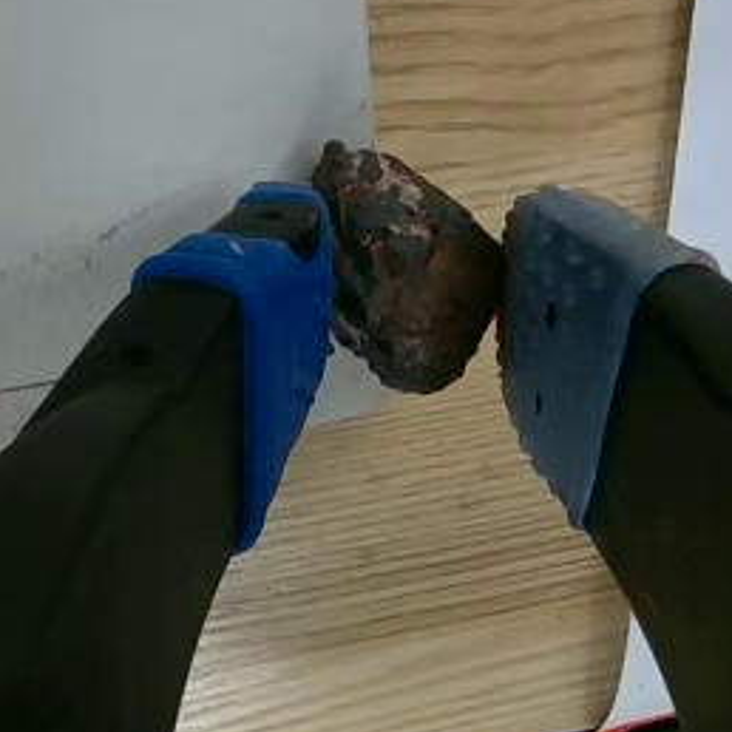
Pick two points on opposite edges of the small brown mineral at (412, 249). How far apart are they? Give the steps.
Actual size ≈ 2.9 cm
Endpoints: (399, 161), (434, 391)
Size in pixels = √((434 − 399)² + (391 − 161)²) = 233 px
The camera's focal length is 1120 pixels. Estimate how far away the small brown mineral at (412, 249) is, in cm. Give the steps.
Depth = focal length × actual size / size in pixels = 1120 × 2.9 / 233 = 13.9 cm
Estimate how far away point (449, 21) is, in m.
0.127
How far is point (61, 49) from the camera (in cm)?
10.7
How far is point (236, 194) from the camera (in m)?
0.119
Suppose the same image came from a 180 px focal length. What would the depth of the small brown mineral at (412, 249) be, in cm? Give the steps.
Depth = focal length × actual size / size in pixels = 180 × 2.9 / 233 = 2.2 cm
